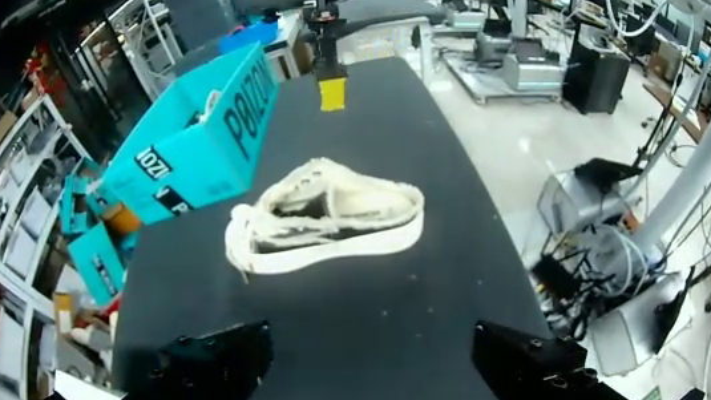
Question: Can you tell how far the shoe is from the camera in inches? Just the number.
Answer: 11.4

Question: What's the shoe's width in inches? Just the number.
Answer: 4.9

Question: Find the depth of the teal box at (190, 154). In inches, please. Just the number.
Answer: 14.2

